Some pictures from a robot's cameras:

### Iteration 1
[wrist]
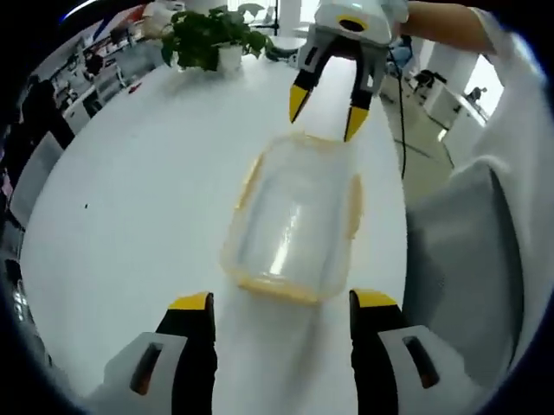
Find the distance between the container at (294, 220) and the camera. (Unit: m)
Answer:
0.240 metres
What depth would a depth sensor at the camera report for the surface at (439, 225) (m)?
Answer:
0.202 metres

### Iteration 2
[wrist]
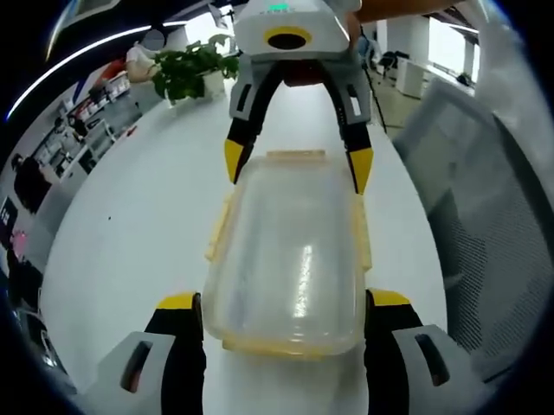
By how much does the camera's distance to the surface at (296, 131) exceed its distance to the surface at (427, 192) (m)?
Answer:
0.119 metres
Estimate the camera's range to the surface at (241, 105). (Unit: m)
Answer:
0.147 metres
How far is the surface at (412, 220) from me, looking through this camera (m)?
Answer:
0.198 metres
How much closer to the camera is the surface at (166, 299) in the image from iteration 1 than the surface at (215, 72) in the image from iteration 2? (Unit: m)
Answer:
0.325 metres
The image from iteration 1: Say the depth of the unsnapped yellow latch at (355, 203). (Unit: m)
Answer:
0.258 metres
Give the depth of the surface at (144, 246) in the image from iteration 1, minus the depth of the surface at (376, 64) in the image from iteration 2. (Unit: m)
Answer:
-2.631 metres
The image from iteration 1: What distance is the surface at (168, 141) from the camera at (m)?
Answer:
0.305 metres
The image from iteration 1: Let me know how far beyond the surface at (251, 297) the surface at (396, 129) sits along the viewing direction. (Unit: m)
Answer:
1.543 metres
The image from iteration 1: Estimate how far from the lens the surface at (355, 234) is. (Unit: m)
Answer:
0.235 metres
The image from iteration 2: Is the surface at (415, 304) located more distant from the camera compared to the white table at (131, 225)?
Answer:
No
